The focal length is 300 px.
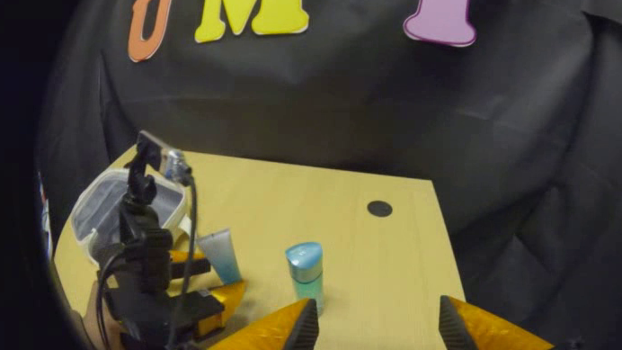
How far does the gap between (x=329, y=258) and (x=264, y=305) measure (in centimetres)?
15.9

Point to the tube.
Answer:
[219, 255]

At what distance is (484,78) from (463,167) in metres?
0.284

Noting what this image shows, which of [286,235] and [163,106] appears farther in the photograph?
[163,106]

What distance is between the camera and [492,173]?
28.19 inches

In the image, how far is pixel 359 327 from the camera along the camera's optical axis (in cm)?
37.6

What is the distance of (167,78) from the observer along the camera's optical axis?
0.726 metres

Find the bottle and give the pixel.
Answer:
[306, 273]

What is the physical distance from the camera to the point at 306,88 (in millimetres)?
697

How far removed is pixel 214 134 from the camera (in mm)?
812

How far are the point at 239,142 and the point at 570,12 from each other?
0.996m

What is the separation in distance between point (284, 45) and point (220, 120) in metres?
0.285

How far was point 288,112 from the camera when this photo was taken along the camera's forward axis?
29.18 inches

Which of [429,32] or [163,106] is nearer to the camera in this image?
[429,32]

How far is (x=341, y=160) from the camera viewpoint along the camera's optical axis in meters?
0.791

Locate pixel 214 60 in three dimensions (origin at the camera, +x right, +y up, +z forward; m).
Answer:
(-0.267, 0.338, 0.697)

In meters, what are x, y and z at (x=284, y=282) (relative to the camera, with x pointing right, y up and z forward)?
(-0.050, -0.198, 0.460)

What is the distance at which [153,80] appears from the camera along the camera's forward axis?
721mm
